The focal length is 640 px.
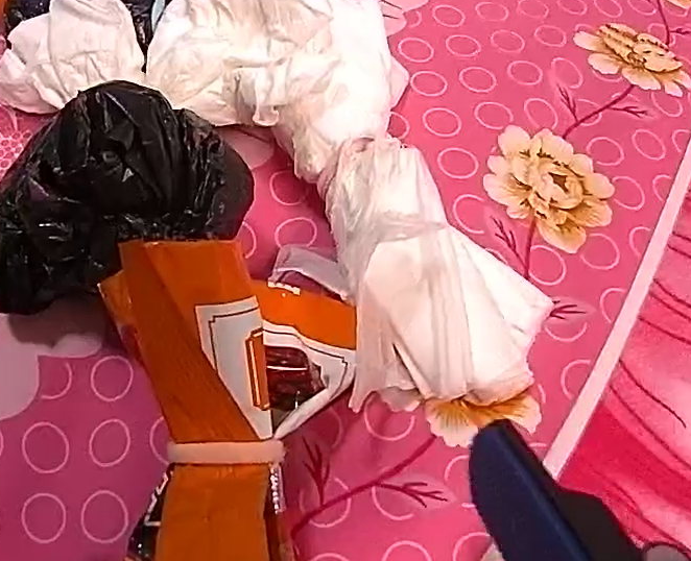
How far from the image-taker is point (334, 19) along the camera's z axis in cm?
20.2

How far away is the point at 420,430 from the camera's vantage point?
0.179 metres

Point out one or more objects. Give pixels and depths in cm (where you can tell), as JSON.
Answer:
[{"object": "bunched black plastic bag", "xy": [104, 195], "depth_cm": 15.7}, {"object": "knotted white bag", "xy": [292, 59], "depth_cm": 19.1}, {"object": "rubber band", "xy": [225, 454]}]

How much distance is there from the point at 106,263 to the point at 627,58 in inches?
9.27

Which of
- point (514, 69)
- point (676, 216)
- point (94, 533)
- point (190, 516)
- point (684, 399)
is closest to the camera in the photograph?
point (190, 516)

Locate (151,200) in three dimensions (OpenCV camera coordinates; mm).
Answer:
(-49, -20, 158)

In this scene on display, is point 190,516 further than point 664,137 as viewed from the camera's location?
No

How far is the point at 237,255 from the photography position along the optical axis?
5.29 inches

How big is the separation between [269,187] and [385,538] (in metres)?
0.123

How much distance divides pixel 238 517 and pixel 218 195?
0.288 ft

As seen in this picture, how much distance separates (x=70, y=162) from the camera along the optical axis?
15.8 cm

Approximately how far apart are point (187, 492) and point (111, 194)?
7.8cm

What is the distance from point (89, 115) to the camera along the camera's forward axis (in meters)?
0.160

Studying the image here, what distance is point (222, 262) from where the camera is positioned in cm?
13.2

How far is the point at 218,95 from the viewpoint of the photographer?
199 mm

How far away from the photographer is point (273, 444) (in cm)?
14.0

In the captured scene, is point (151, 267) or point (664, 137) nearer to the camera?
point (151, 267)

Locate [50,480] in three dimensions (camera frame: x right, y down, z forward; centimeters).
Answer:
(-8.2, 5.9, 16.5)
